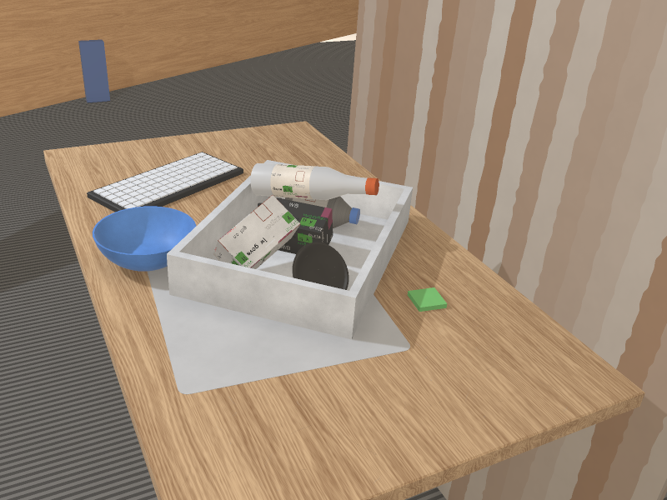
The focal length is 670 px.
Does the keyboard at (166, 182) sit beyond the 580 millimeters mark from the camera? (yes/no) Yes
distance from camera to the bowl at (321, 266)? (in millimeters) 1095 millimeters
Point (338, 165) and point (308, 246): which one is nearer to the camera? Point (308, 246)
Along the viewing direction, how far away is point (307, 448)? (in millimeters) 808 millimeters
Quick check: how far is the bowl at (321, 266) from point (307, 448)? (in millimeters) 358 millimeters
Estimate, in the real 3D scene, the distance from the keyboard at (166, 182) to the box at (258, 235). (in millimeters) 405 millimeters
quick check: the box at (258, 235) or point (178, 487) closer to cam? Point (178, 487)
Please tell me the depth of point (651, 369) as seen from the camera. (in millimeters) 1089 millimeters
